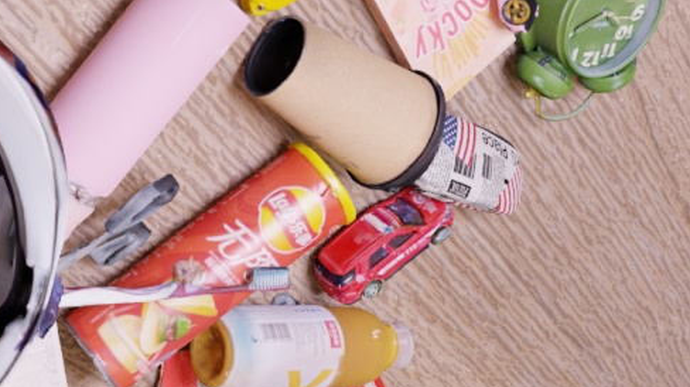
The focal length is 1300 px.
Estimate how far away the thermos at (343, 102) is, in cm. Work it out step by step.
Edges: (243, 63), (433, 153)
Real size across the line of sight ≈ 14.7 cm
Size in the image = √((433 − 243)² + (153 − 63)²) = 210 px
Depth = focal length × real size ÷ size in the image = 1300 × 14.7 ÷ 210 = 91.0 cm
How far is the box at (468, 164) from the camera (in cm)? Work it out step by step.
Edges: (435, 152), (521, 193)
Real size across the line of sight ≈ 7.4 cm
Size in the image = √((521 − 435)² + (193 − 152)²) = 95 px
Depth = focal length × real size ÷ size in the image = 1300 × 7.4 ÷ 95 = 101.3 cm
